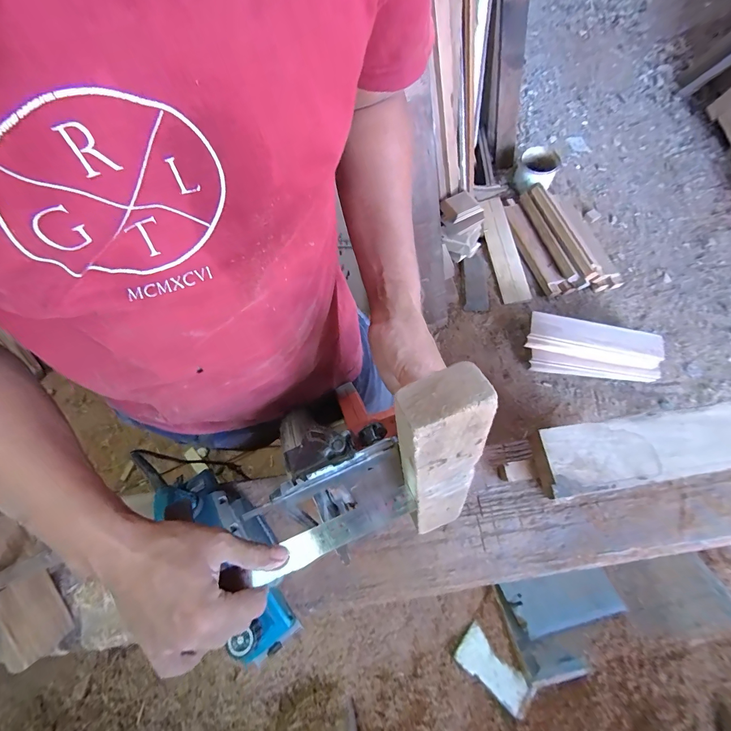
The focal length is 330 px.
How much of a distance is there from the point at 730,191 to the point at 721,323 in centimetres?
75.7

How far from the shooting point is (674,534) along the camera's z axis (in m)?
0.523

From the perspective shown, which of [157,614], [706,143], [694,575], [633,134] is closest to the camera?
[157,614]

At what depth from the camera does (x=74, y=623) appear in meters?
0.485

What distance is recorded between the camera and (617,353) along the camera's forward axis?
1221 mm

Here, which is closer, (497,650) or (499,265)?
(497,650)

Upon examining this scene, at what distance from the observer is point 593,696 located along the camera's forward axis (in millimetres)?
771

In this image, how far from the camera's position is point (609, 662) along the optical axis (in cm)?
80.5

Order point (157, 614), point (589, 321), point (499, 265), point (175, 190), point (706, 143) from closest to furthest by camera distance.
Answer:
1. point (175, 190)
2. point (157, 614)
3. point (589, 321)
4. point (499, 265)
5. point (706, 143)

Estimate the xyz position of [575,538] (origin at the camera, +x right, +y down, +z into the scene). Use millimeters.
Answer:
(330, 272, 524)

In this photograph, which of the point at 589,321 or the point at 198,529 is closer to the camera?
the point at 198,529

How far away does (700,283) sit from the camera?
1492mm

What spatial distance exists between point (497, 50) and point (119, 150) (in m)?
1.855

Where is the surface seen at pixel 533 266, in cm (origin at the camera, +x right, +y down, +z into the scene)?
(74.9, -43.9, 148.1)

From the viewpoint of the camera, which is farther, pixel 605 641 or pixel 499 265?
pixel 499 265

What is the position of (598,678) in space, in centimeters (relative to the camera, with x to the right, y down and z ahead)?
(55.1, 74.0, 78.8)

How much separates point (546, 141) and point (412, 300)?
2139 mm

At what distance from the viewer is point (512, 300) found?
4.738ft

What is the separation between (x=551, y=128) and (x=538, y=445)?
2.194 meters

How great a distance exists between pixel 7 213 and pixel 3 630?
0.551 m

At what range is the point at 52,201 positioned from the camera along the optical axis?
15.6 centimetres

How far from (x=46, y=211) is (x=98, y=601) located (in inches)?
23.13

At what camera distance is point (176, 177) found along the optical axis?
0.182m
